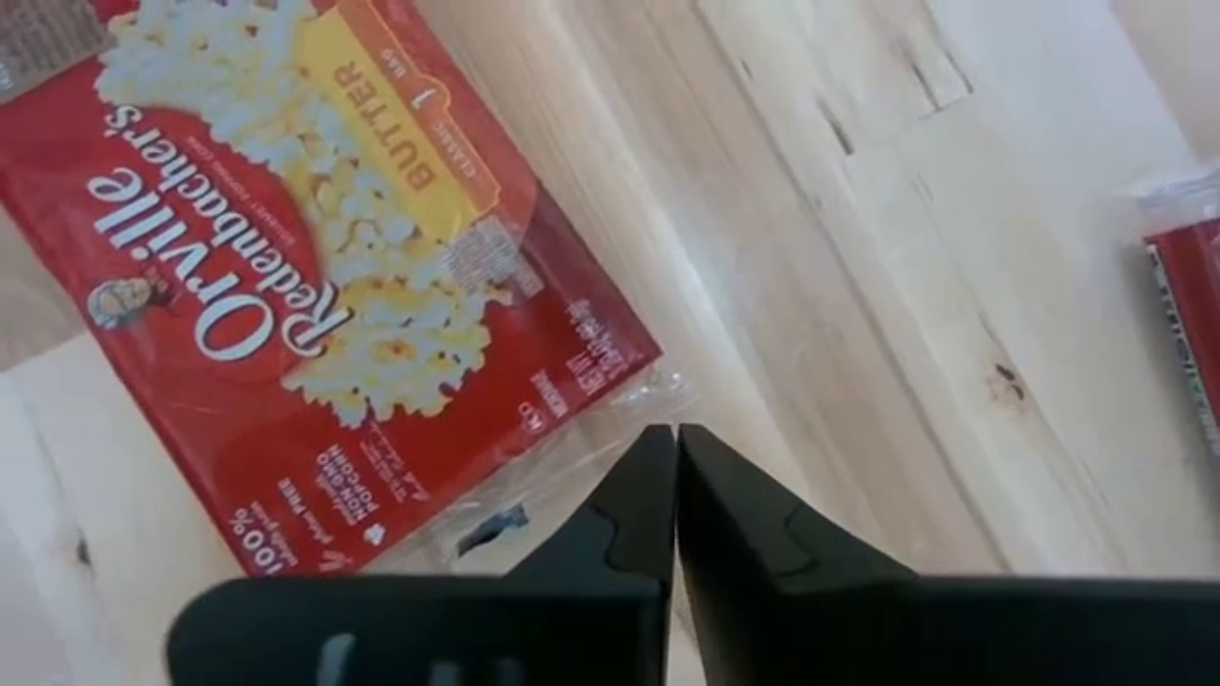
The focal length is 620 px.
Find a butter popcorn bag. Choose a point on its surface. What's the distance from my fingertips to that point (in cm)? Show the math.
Where the fingertips would meet: pixel (673, 449), depth ≈ 10.9 cm
Butter popcorn bag: pixel (326, 267), depth ≈ 13.6 cm
Ahead = object depth − fingertip depth = 13.6 − 10.9 = 2.7 cm
Right of the fingertips ≈ -7.4 cm
Down from the fingertips ≈ -3.6 cm
Total distance = √(ahead² + right² + down²) = √(2.7² + (-7.4)² + (-3.6)²) = 8.7 cm
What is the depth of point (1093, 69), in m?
0.167
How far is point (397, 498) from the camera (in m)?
0.132
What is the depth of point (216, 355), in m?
0.133
